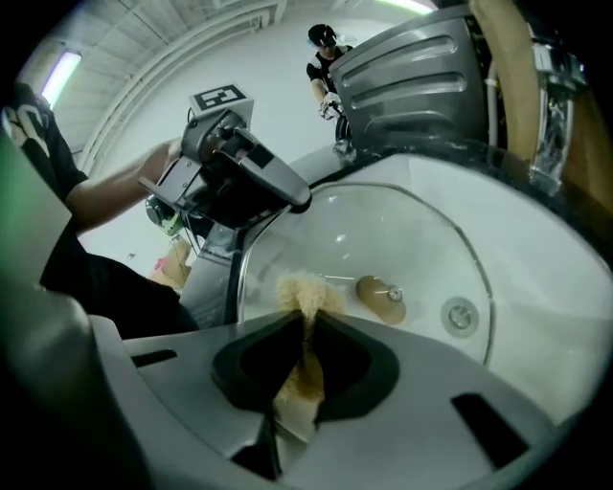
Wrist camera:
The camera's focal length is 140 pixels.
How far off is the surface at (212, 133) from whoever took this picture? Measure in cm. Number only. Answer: 10.0
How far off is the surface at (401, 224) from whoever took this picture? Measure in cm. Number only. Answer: 22.1
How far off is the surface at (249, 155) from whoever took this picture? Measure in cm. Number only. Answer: 11.1
